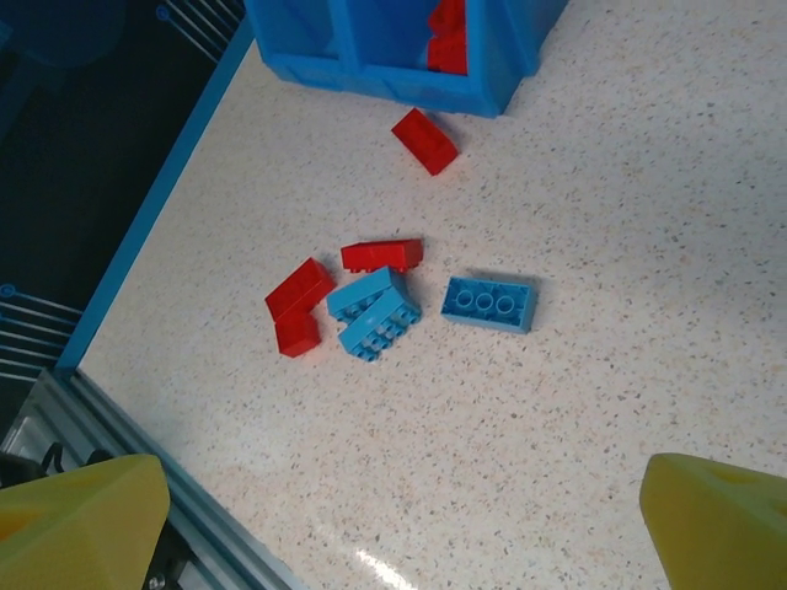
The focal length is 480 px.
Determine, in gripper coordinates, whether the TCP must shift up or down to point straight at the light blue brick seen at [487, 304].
down
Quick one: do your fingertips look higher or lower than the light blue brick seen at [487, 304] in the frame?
lower
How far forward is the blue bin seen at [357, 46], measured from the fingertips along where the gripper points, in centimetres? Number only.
43.0
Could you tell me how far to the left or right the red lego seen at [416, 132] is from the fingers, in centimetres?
right by 1.6
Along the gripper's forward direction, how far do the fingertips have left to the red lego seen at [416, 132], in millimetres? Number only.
394
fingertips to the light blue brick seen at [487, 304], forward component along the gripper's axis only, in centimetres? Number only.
25.0
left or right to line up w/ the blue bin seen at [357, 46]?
left
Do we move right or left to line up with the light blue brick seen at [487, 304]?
right
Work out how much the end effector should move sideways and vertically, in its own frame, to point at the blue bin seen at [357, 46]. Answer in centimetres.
left by 3.9 and up by 8.7
